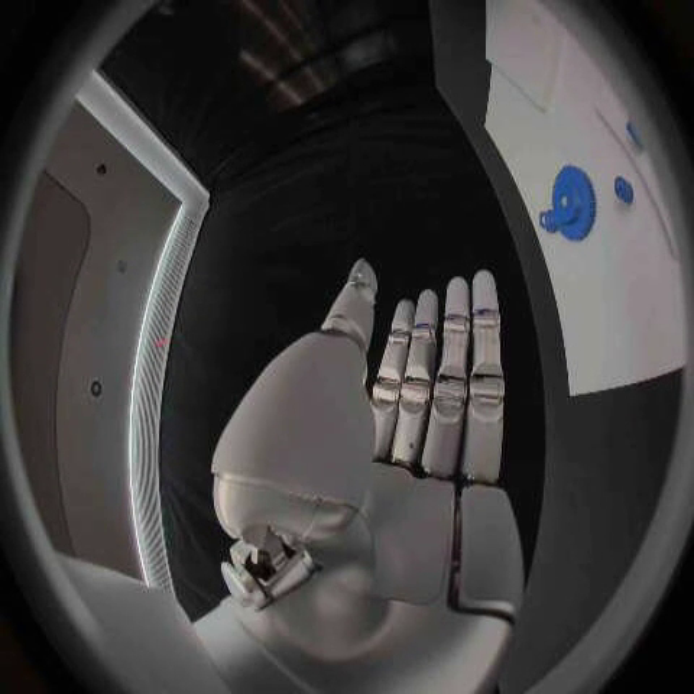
### Tell me the distance from the viewpoint to point column 424, row 211.
Somewhere near 68.3 cm.

### What's the camera's distance to point column 275, row 284?
Its depth is about 82.6 cm.

### Between point column 185, row 279 and point column 200, row 362, what's closest to the camera?
Point column 200, row 362 is nearer the lens.

### Looking at this photo, what's the depth of point column 495, row 216?
That's 58.6 cm.

